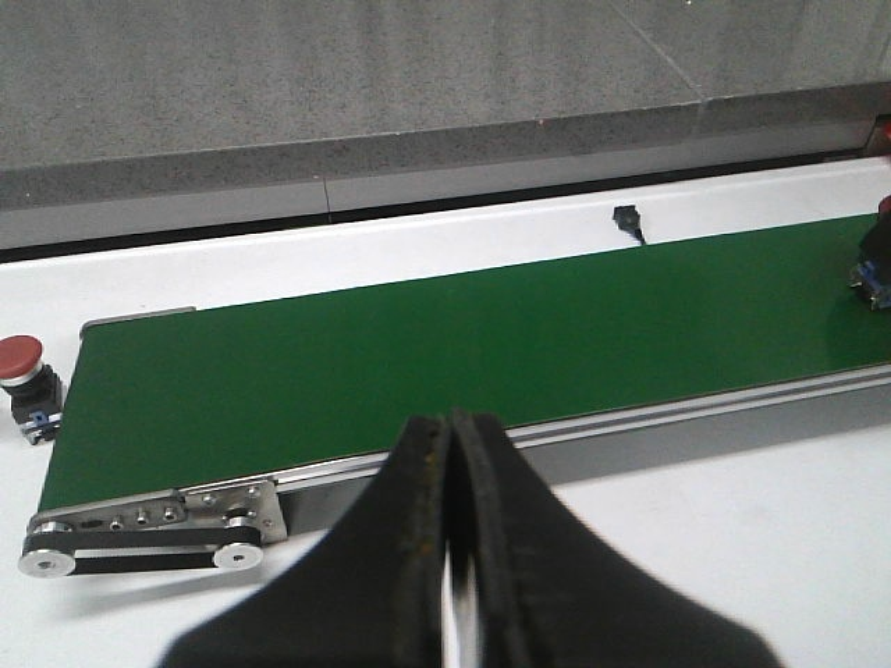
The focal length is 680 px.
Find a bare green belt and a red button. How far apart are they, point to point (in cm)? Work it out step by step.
Bare green belt: at (184, 400), depth ≈ 43.4 cm
Red button: at (20, 351), depth ≈ 46.2 cm
Offset across the image ≈ 12.4 cm
Depth offset = 46.2 - 43.4 = 2.8 cm
Straight-line distance = √(offset across the image² + depth offset²) = √(12.4² + 2.8²) = 12.7 cm
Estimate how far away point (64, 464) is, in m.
0.400
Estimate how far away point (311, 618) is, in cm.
6.1
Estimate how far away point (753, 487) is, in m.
0.457
